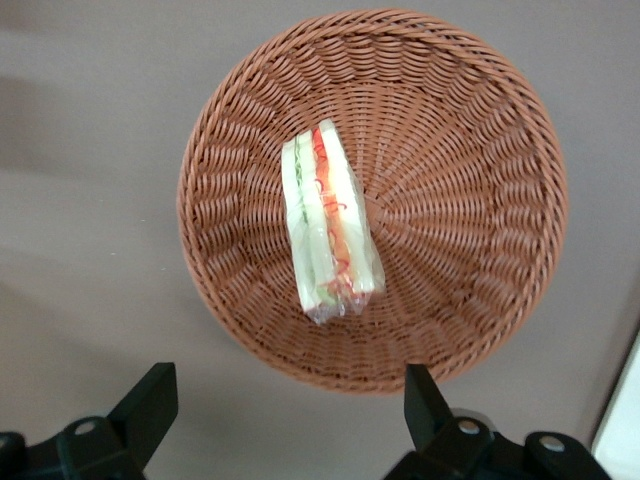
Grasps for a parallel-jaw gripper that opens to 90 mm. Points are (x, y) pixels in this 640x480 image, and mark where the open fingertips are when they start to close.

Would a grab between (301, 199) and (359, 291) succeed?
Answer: No

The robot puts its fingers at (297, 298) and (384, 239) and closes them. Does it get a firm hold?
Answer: Yes

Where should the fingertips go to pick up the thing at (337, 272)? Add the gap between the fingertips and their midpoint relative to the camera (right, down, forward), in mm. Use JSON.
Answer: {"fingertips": [[280, 262], [383, 229]], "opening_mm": 72, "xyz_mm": [5, 1, 253]}

